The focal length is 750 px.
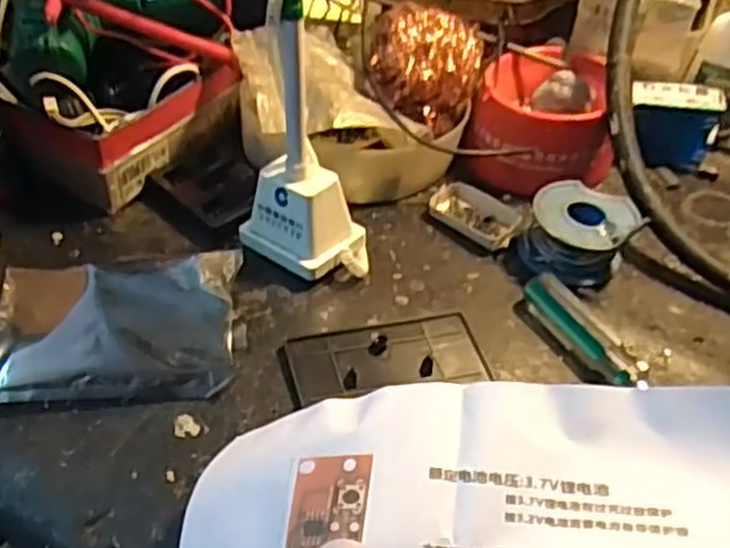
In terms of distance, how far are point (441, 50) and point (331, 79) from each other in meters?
0.066

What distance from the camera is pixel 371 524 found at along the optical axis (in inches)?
9.57

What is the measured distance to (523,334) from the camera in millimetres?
403

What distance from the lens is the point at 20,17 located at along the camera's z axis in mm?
455

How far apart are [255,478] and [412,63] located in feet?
0.903

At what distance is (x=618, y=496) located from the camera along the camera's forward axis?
0.248 metres

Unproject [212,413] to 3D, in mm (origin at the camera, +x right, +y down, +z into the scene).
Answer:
(-73, 66, 344)

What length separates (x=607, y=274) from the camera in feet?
1.454

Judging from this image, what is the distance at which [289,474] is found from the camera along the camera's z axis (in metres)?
0.267

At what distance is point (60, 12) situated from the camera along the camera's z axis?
1.456 feet

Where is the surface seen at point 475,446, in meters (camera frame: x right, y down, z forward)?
(0.035, 0.059, 0.258)

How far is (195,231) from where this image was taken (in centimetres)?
43.6

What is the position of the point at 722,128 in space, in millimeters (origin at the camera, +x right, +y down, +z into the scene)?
(205, -79, 528)

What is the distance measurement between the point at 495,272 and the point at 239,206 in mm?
146

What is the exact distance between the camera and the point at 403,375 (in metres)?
0.370

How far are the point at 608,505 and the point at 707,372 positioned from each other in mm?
176
